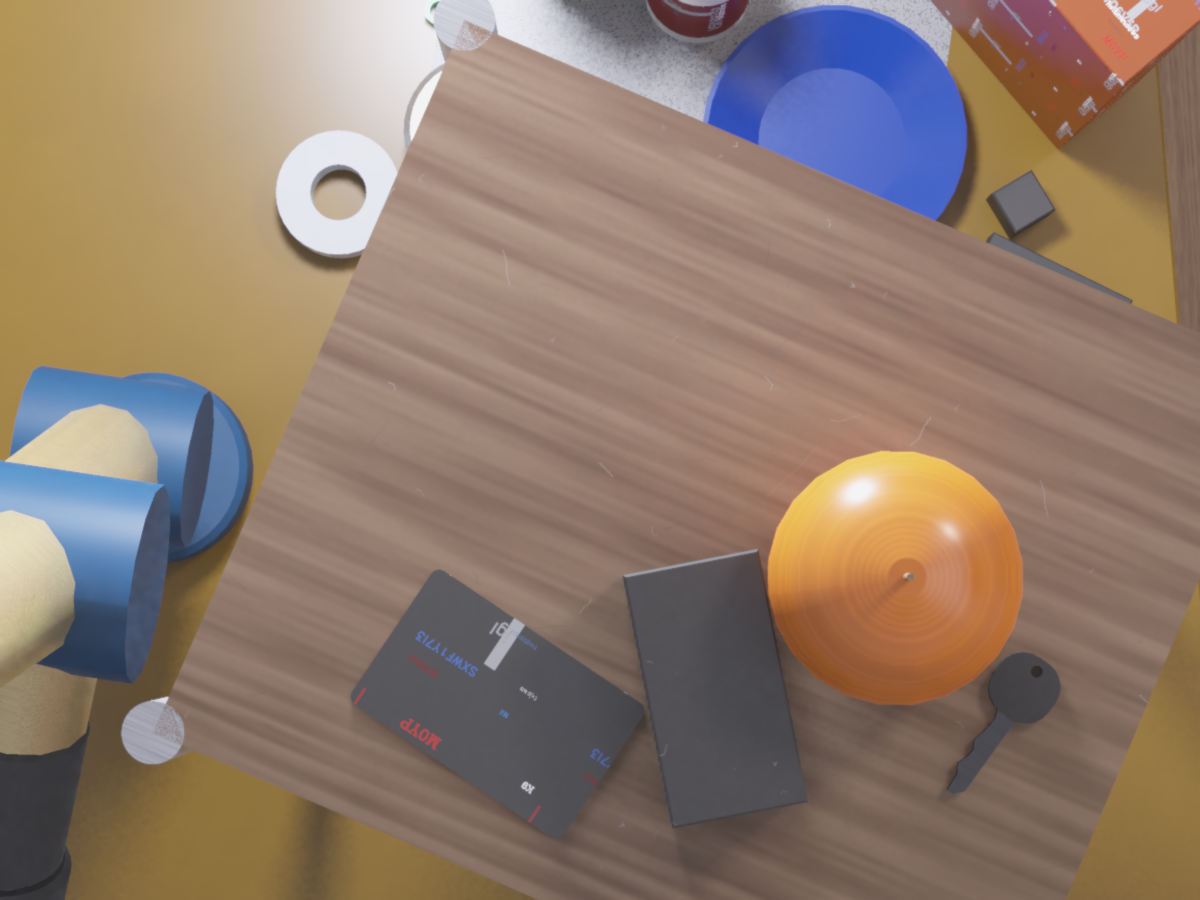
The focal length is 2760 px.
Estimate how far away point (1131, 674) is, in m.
0.93
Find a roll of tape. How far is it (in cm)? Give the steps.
Pixel: (306, 178)
Opposite edges: (306, 246), (355, 133)
Size in pixels = sqrt((355 - 306)^2 + (246 - 133)^2) = 123 px
Actual size ≈ 6.9 cm
Depth = focal length * actual size / size in pixels = 2760 * 6.9 / 123 = 154.8 cm
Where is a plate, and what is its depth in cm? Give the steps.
Pixel: (848, 103)
Opposite edges: (739, 45), (965, 141)
Size in pixels = sqrt((965 - 739)^2 + (141 - 45)^2) = 246 px
Actual size ≈ 13.8 cm
Depth = focal length * actual size / size in pixels = 2760 * 13.8 / 246 = 154.8 cm
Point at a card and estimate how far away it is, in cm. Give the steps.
Pixel: (497, 703)
Opposite edges: (392, 633), (603, 774)
Size in pixels = sqrt((603 - 392)^2 + (774 - 633)^2) = 254 px
Actual size ≈ 8.6 cm
Depth = focal length * actual size / size in pixels = 2760 * 8.6 / 254 = 93.4 cm
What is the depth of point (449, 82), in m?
0.94
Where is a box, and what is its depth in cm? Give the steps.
Pixel: (715, 688)
Opposite edges: (690, 562), (739, 815)
Size in pixels = sqrt((739 - 690)^2 + (815 - 562)^2) = 258 px
Actual size ≈ 8.3 cm
Depth = focal length * actual size / size in pixels = 2760 * 8.3 / 258 = 88.8 cm
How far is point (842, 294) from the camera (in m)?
0.94
